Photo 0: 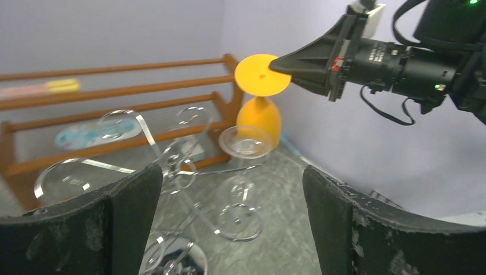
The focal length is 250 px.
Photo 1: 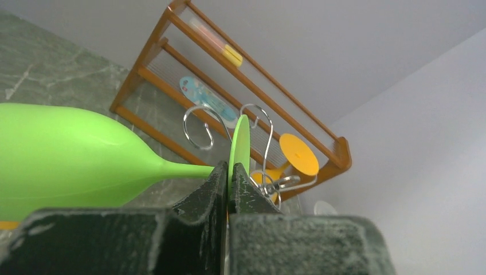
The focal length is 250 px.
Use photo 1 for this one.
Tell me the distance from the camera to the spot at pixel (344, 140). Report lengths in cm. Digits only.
61.4

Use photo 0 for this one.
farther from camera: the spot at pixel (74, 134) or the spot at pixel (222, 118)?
spot at pixel (222, 118)

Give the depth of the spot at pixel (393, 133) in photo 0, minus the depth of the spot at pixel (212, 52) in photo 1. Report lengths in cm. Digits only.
22.7

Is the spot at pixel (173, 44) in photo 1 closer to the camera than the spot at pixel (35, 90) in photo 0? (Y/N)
N

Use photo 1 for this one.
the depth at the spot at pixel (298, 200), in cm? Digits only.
89.3

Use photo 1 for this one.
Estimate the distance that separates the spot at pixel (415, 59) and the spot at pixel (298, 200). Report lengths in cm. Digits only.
58.5

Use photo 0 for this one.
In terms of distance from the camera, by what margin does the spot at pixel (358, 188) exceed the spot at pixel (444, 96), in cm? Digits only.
51.2

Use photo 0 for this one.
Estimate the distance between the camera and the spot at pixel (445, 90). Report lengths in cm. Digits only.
27.5

